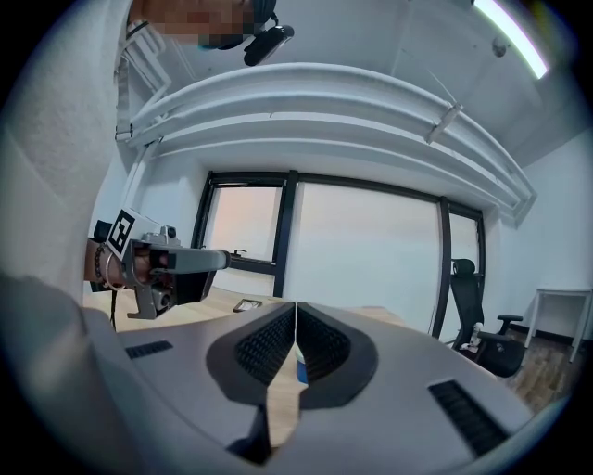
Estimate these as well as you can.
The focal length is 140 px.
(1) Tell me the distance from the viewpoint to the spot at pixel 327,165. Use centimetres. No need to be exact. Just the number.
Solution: 109
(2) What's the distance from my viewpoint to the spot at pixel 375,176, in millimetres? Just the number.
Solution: 1115
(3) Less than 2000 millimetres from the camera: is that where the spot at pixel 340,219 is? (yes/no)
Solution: yes
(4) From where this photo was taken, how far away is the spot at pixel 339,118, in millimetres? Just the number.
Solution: 834
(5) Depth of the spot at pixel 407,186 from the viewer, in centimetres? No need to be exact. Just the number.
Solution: 114
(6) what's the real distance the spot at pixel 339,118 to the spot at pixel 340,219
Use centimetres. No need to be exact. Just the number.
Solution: 82
